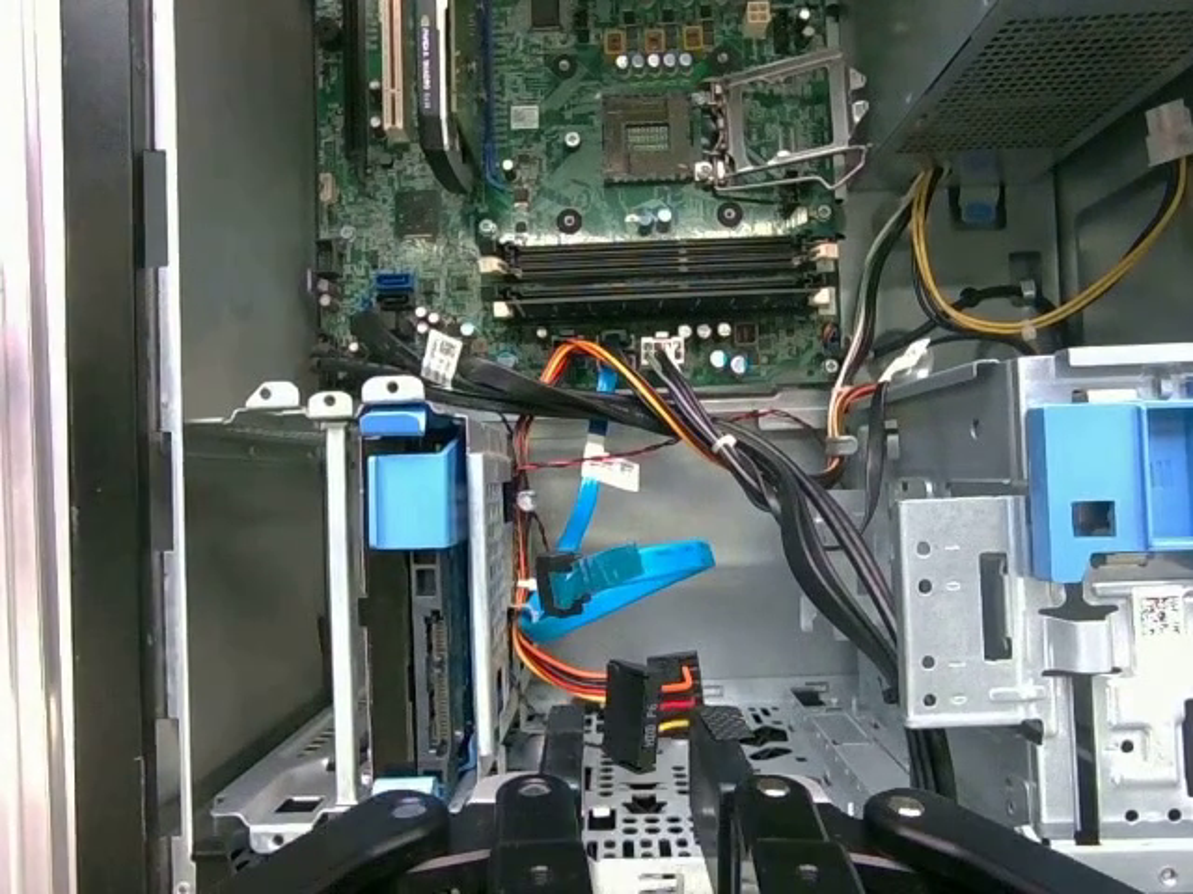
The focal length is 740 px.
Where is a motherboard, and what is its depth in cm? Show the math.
Position in the image: (535, 187)
Edges: (319, 193), (837, 193)
Size in the image = 837 - 319 = 518 px
Physical size ≈ 24.2 cm
Distance = focal length * physical size / size in the image = 740 * 24.2 / 518 = 34.6 cm
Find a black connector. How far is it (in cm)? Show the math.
Position in the image: (636, 688)
Edges: (627, 765), (636, 665)
Size in the image = sqrt((636 - 627)^2 + (765 - 665)^2) = 100 px
Physical size ≈ 2.4 cm
Distance = focal length * physical size / size in the image = 740 * 2.4 / 100 = 17.8 cm
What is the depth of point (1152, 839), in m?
0.194
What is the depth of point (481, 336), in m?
0.345
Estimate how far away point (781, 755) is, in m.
0.284
